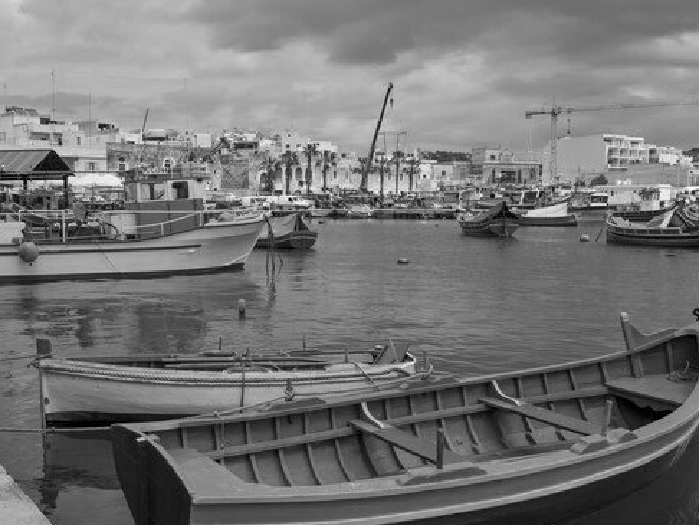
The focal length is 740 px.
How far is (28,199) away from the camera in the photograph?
44.8 metres

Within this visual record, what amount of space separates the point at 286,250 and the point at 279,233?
1.52 meters

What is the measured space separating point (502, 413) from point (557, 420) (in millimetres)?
790

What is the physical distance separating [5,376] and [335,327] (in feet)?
32.0

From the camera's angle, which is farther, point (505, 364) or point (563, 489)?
point (505, 364)

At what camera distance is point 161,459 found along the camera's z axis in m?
6.19

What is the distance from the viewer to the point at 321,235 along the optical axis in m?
74.9

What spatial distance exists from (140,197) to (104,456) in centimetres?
2395

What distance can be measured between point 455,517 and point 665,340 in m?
5.81

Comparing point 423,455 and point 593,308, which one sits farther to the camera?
point 593,308

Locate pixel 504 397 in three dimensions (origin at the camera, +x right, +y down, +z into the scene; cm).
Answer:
(196, 172, 957)

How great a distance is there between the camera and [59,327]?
67.1ft

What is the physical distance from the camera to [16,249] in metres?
28.3

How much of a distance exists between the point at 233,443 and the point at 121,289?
21602 mm

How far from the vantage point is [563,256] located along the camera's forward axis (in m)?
50.8

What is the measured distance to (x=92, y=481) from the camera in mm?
9285

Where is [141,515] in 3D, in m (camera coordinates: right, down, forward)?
(-1.83, 2.23, 6.45)

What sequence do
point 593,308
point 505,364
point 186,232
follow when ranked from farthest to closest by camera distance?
point 186,232 → point 593,308 → point 505,364

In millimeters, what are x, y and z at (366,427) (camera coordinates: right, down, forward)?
(184, 1851, 8327)

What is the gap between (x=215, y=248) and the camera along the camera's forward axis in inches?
1293

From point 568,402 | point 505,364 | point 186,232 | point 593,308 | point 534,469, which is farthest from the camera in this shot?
point 186,232

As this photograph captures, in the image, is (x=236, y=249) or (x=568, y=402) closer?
(x=568, y=402)

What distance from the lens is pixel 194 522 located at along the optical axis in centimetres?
580
